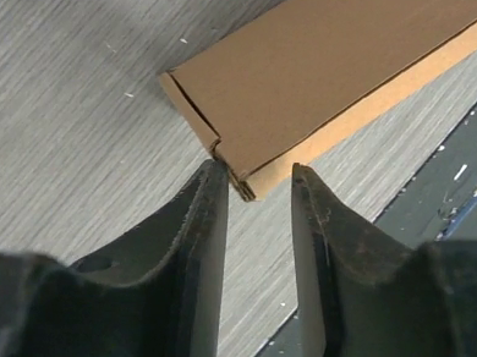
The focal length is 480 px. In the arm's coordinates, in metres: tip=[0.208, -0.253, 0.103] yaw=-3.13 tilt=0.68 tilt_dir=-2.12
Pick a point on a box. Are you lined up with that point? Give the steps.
Box: at (323, 62)
Where the gripper would land if lowered vertically: (258, 170)
Offset right in the picture: about 0.032 m
Offset up in the picture: about 0.028 m
Picture right, in the arm's axes = (cos(yaw), sin(yaw)) = (cos(-3.13), sin(-3.13)) = (-1.000, -0.012)
Picture up, in the arm's axes = (-sin(yaw), cos(yaw)) = (0.012, -1.000)
Move = offset right * picture right + offset up * picture up = 0.032 * (-1.000, -0.012) + 0.028 * (0.012, -1.000) = (-0.032, -0.028) m
Goal = tip + move = (0.208, -0.253) + (-0.032, -0.028) = (0.176, -0.281) m
Length of the move = sqrt((-0.032)^2 + (-0.028)^2) = 0.043 m
Lined up (within 0.02 m)? 0.043 >= 0.02, so no
